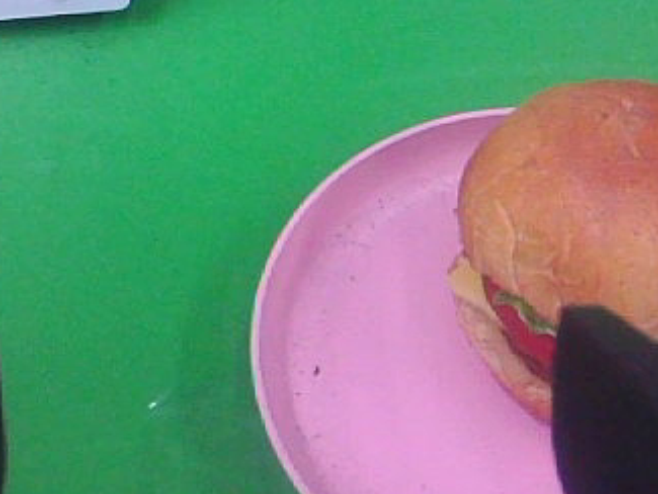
Please tell me the depth of the pink plate at column 363, row 383 as seen from the camera. (Unit: mm) Just the number.

394

Can you tell how far the burger at column 624, row 221 is from the camera (mm)? Just the number.

306

What's the z-distance of the point at column 492, row 207 from the camera (mm)? Just the number.

328

